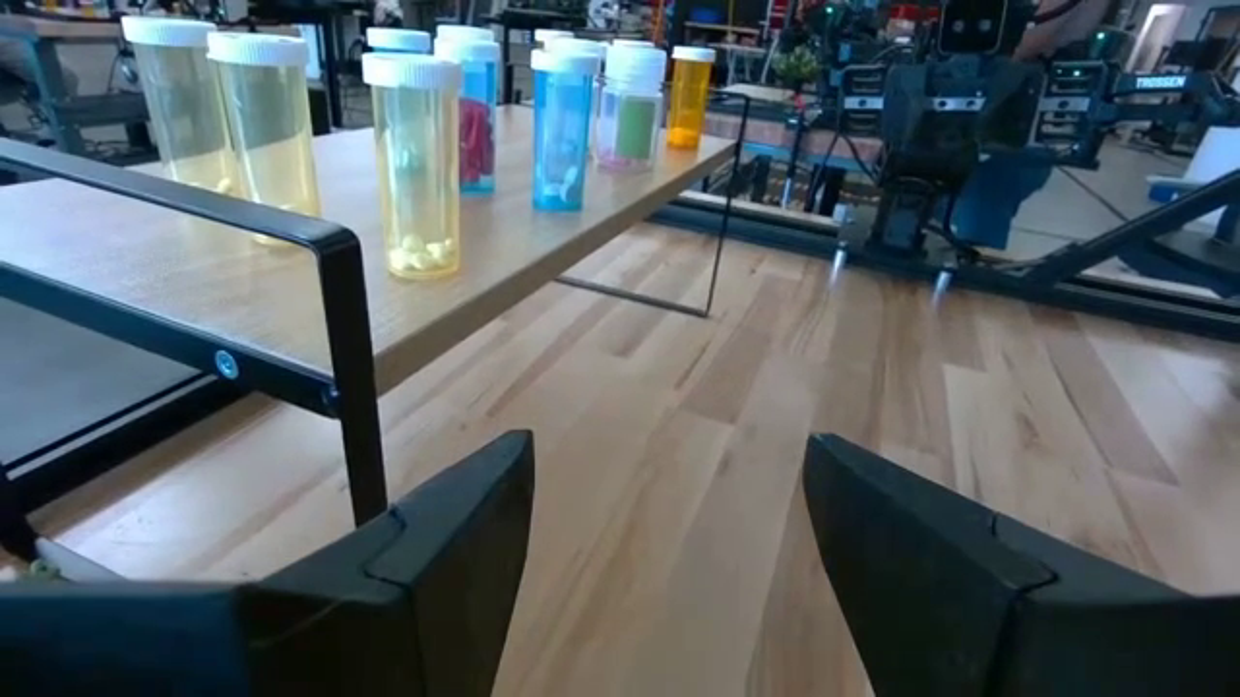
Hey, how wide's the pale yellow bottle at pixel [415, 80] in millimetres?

Probably around 22 mm.

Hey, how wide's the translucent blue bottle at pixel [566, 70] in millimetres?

Probably around 22 mm.

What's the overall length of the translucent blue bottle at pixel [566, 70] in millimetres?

Best guess, 62 mm.

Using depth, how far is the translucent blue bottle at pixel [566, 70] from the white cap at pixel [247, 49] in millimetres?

Straight line: 112 mm.

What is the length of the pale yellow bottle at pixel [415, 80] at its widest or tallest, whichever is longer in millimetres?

63 mm end to end.

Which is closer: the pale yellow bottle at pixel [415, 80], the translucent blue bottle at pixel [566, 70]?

The closer one is the pale yellow bottle.

